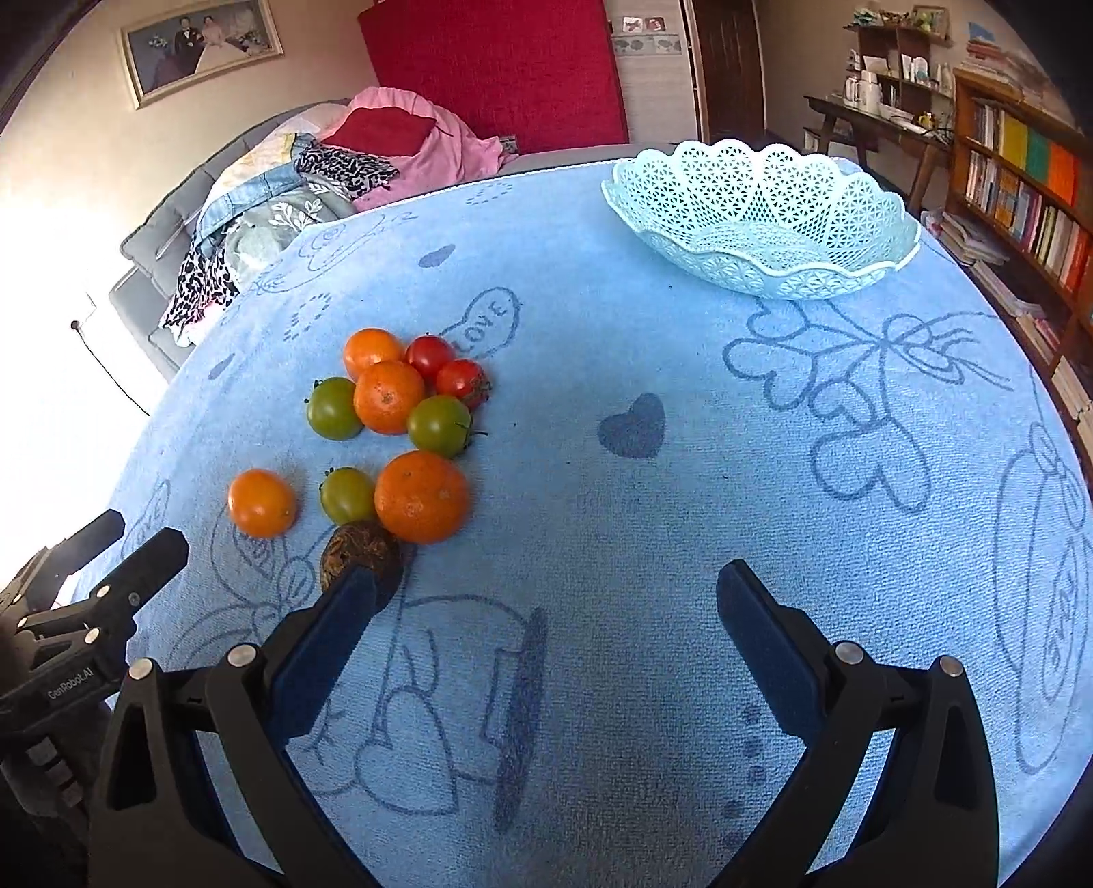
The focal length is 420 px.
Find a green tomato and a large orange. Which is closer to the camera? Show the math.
Green tomato: at (438, 427), depth: about 18.5 cm
Large orange: at (423, 497), depth: about 15.7 cm
Compare the depths: 15.7 < 18.5
Answer: large orange
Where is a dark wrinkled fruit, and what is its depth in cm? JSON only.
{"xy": [362, 544], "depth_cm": 15.3}
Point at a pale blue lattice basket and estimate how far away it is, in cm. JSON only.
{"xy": [776, 223], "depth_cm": 26.6}
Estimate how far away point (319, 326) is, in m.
0.31
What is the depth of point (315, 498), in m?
0.20
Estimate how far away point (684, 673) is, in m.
0.12
